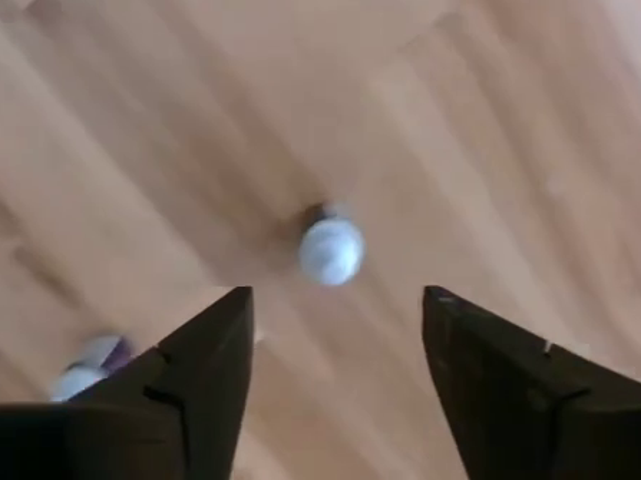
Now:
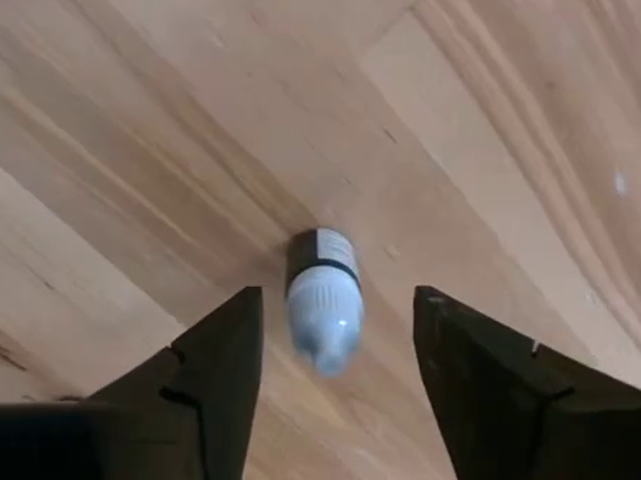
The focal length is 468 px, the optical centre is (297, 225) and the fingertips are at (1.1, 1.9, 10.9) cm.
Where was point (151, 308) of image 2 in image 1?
[189, 257]
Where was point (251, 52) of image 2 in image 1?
[296, 69]
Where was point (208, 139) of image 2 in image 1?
[253, 131]
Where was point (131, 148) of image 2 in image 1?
[196, 133]
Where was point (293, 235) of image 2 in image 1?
[306, 207]
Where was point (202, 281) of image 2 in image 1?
[231, 238]
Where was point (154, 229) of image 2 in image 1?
[201, 197]
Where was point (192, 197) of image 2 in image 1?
[235, 175]
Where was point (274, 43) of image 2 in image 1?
[313, 64]
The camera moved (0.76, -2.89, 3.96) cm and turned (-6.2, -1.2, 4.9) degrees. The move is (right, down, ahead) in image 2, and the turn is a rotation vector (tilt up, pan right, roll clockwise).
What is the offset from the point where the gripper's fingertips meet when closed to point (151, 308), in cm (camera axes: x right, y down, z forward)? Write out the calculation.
Same point in image 1: (189, 257)
Lens distortion: small
With the camera's turn undone = (189, 257) rotated by (6.2, 1.2, -4.9) degrees = (200, 215)
Parallax in y = 215 − 308 = -93 px
Pixels from centre = 215 − 225 = -10 px
Depth = (focal length × move down − pixels from centre × move ahead) / parallax = (468 × (-2.89) − (-10) × 3.96) / (-93) = (-1352.52 − (-39.6)) / (-93) = -1312.92 / (-93) = 14.1 cm
Right of the camera = (x − centre x) × depth / focal length = (151 − 297) × 14.1 / 468 = -4.4 cm
Down from the camera = (y − centre y) × depth / focal length = (308 − 225) × 14.1 / 468 = 2.5 cm
From the fingertips = (right, down, depth) − fingertips = (-4.4, 2.5, 14.1) − (1.1, 1.9, 10.9) = (-5.5, 0.6, 3.2) cm
Between the fingers? no
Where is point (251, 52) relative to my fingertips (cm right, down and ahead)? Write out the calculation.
Same point in image 1: (296, 69)
Lens distortion: small
With the camera's turn undone = (296, 69) rotated by (6.2, 1.2, -4.9) degrees = (290, 11)
Parallax in y = 11 − 52 = -41 px
Pixels from centre = 11 − 225 = -214 px
Depth = (focal length × move down − pixels from centre × move ahead) / parallax = (468 × (-2.89) − (-214) × 3.96) / (-41) = (-1352.52 − (-847.44)) / (-41) = -505.08 / (-41) = 12.3 cm
Right of the camera = (x − centre x) × depth / focal length = (251 − 297) × 12.3 / 468 = -1.2 cm
Down from the camera = (y − centre y) × depth / focal length = (52 − 225) × 12.3 / 468 = -4.5 cm
From the fingertips = (right, down, depth) − fingertips = (-1.2, -4.5, 12.3) − (1.1, 1.9, 10.9) = (-2.3, -6.4, 1.4) cm
Between the fingers? no
